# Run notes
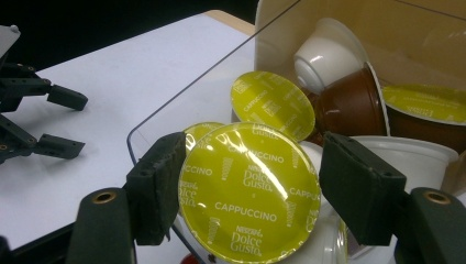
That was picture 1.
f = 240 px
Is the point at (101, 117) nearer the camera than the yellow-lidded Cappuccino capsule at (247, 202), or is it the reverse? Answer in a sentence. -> Of the point at (101, 117) and the yellow-lidded Cappuccino capsule at (247, 202), nearest the camera position is the yellow-lidded Cappuccino capsule at (247, 202).
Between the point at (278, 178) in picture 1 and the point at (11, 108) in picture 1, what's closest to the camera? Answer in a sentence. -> Between the point at (278, 178) in picture 1 and the point at (11, 108) in picture 1, the one that comes first in depth is the point at (278, 178) in picture 1.
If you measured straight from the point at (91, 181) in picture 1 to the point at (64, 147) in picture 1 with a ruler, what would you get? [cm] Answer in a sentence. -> distance from the point at (91, 181) in picture 1 to the point at (64, 147) in picture 1 is roughly 4.5 centimeters
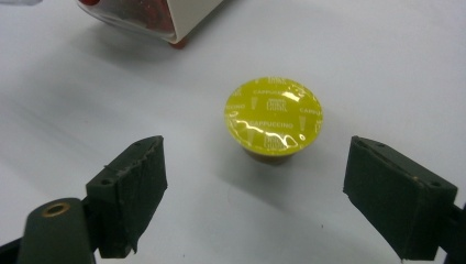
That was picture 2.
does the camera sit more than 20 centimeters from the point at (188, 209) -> no
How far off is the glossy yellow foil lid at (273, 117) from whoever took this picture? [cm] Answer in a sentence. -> In this image, the depth of the glossy yellow foil lid at (273, 117) is roughly 12.9 centimeters.
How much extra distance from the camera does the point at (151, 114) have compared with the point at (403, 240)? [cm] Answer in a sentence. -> The distance from the camera to the point at (151, 114) exceeds that to the point at (403, 240) by 11.5 centimeters.
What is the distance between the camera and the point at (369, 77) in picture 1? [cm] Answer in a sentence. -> The distance from the camera to the point at (369, 77) in picture 1 is 12.1 centimeters.
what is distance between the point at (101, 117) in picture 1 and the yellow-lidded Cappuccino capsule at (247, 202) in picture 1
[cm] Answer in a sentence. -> Taking depth into account, the point at (101, 117) in picture 1 and the yellow-lidded Cappuccino capsule at (247, 202) in picture 1 are 30.0 centimeters apart.
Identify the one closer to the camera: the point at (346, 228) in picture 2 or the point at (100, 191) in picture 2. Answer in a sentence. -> Of the point at (346, 228) in picture 2 and the point at (100, 191) in picture 2, the camera is closer to the point at (100, 191) in picture 2.
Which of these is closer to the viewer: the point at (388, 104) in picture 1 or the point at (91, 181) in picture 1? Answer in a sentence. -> Between the point at (91, 181) in picture 1 and the point at (388, 104) in picture 1, the nearer to the camera turns out to be the point at (388, 104) in picture 1.
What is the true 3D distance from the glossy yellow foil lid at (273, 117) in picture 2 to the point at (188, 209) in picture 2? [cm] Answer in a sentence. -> The real-world distance between the glossy yellow foil lid at (273, 117) in picture 2 and the point at (188, 209) in picture 2 is approximately 7.3 centimeters.
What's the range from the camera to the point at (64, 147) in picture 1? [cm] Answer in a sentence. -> The z-distance from the camera to the point at (64, 147) in picture 1 is 25.1 centimeters.
